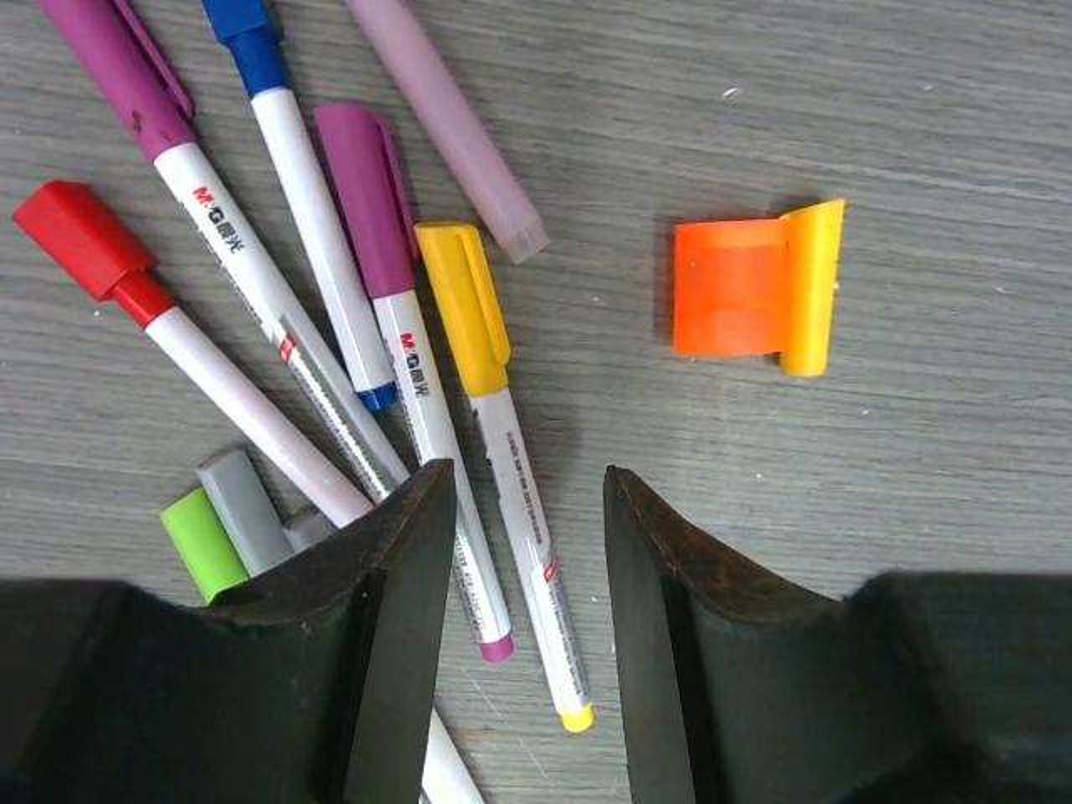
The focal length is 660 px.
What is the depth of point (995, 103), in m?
0.157
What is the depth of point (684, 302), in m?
0.154
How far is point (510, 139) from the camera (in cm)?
15.2
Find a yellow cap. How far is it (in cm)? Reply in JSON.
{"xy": [456, 260], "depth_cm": 14.7}
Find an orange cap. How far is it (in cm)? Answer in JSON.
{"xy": [731, 268], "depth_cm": 14.9}
